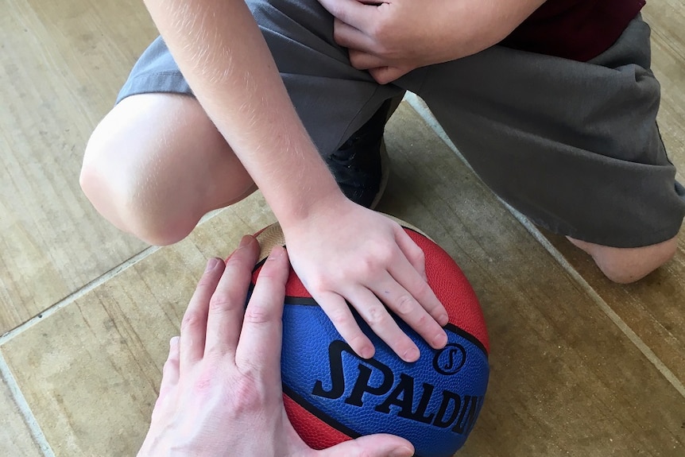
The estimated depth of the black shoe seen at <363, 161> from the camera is 85.4 cm.
